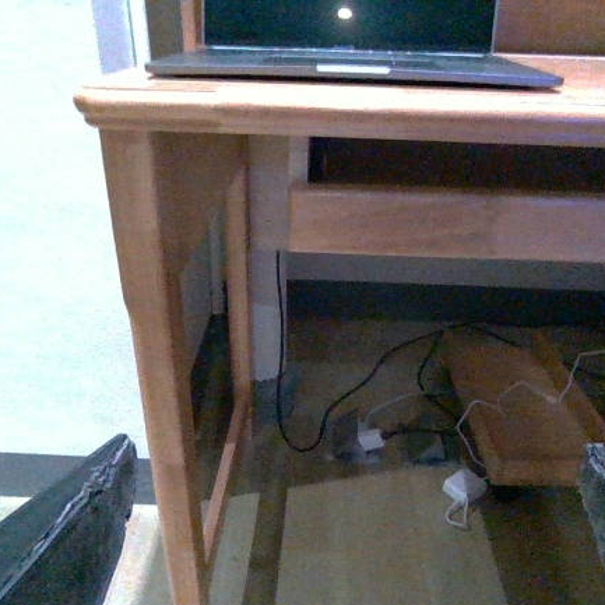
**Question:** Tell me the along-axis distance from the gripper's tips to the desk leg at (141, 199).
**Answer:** ~31.9 cm

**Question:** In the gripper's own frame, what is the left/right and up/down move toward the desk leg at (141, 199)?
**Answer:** left 12.6 cm / down 4.0 cm

